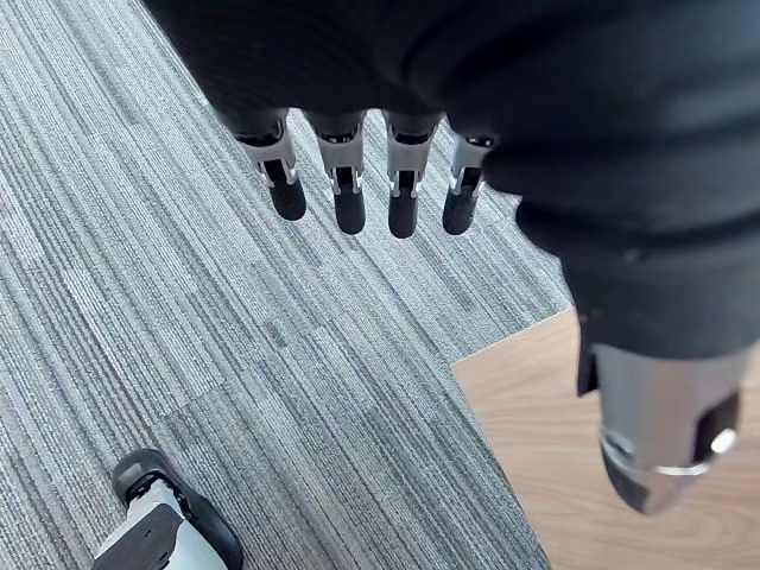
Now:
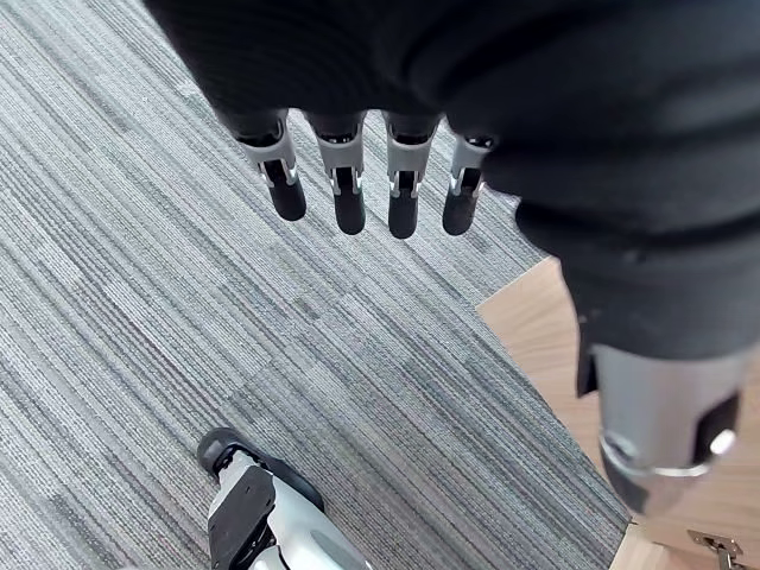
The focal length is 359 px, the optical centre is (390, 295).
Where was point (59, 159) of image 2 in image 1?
[56, 136]
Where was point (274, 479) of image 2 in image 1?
[183, 525]
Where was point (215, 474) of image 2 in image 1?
[126, 502]
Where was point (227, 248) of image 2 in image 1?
[206, 257]
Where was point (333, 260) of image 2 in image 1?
[313, 289]
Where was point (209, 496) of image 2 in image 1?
[114, 527]
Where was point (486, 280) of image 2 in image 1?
[465, 339]
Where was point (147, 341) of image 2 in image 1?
[93, 337]
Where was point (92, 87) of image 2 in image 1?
[110, 76]
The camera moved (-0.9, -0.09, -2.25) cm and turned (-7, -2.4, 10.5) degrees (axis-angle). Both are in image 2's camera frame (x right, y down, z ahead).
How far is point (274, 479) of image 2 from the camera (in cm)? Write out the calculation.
Same point in image 1: (183, 525)
Lens distortion: small
With the camera's turn undone = (183, 525) rotated by (7, 2.4, -10.5) degrees = (253, 492)
Disparity in x = 253 - 274 = -21 px
Pixels from centre = 253 - 390 = -137 px
Depth = (focal length * move right - pixels from centre * move ahead) / disparity = (359 * (-0.9) - (-137) * (-2.25)) / (-21) = (-323.1 - 308.25) / (-21) = -631.35 / (-21) = 30.1 cm
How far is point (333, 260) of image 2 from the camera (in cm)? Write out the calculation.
Same point in image 1: (313, 289)
Lens distortion: small
With the camera's turn undone = (313, 289) rotated by (7, 2.4, -10.5) degrees = (324, 258)
Disparity in x = 324 - 333 = -9 px, too small to triangulate
Depth by eye: about 62.3 cm
